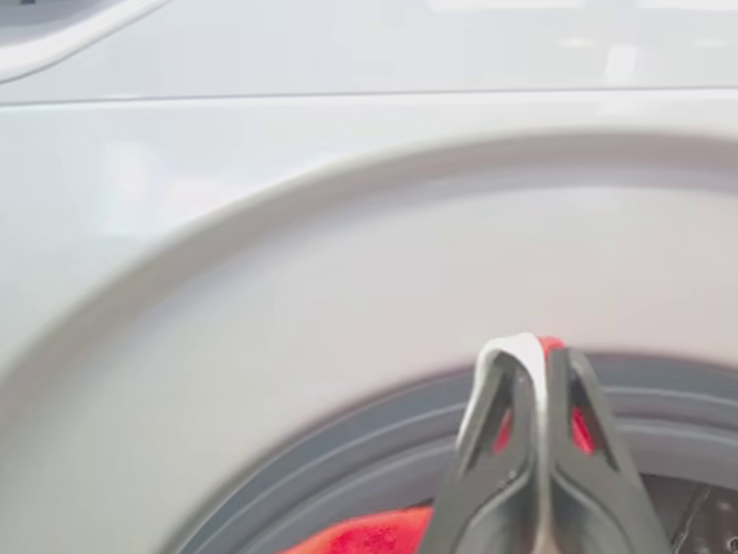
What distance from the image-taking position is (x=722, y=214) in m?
0.15

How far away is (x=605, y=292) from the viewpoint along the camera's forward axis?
15.5 cm

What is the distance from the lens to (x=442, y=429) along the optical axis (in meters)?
0.17

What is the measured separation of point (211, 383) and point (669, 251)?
0.380ft

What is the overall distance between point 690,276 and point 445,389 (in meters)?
0.07

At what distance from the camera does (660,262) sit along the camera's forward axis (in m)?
0.15

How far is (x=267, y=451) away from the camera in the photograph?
177 mm

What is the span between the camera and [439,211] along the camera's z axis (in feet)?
0.53

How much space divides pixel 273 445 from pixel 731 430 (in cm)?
11.8

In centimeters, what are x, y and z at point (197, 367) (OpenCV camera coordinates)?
(-4.0, 2.2, 17.7)

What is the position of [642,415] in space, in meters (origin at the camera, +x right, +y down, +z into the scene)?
(0.071, 0.037, 0.167)

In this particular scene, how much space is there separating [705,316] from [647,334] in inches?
0.58

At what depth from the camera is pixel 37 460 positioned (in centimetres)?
18.6

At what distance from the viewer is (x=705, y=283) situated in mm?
150

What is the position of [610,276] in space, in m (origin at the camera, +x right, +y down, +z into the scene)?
(0.058, 0.000, 0.154)

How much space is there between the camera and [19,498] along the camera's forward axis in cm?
18.8
